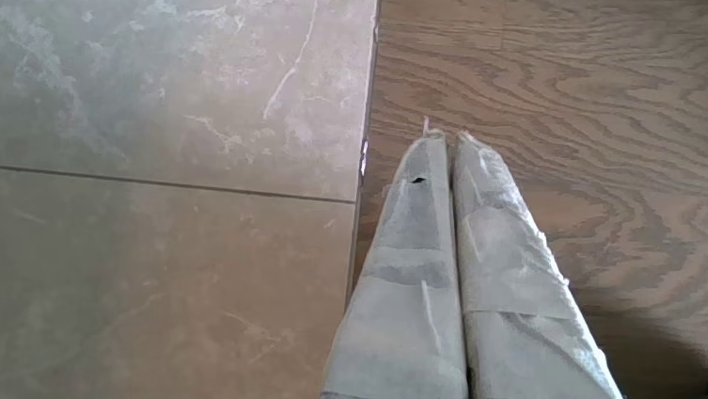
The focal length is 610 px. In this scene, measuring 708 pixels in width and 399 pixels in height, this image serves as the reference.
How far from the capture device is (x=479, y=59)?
2.014ft

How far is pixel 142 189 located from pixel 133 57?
137 mm

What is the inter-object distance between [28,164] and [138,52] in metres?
0.16

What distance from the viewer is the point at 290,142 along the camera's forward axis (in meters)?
0.62

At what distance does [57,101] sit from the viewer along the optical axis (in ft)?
2.08

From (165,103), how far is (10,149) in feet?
0.54

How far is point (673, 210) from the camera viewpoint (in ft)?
1.94

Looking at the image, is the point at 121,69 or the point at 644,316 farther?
the point at 121,69

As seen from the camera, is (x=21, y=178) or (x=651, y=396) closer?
(x=651, y=396)

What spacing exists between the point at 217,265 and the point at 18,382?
22.9 cm

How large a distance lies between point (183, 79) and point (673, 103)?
50.4 centimetres

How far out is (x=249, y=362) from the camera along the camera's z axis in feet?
1.98

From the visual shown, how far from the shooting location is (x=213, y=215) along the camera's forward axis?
61.5cm

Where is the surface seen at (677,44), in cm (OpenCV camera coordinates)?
(33.7, -16.1, 60.1)

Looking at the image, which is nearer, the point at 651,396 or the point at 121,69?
the point at 651,396

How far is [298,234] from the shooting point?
61.1 cm

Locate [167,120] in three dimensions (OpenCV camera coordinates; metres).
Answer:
(-0.186, -0.080, 0.625)

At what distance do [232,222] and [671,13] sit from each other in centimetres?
50.1

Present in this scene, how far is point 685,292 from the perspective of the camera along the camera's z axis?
588 millimetres

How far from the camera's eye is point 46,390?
0.62 m

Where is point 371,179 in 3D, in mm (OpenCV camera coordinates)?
(21, -21, 613)
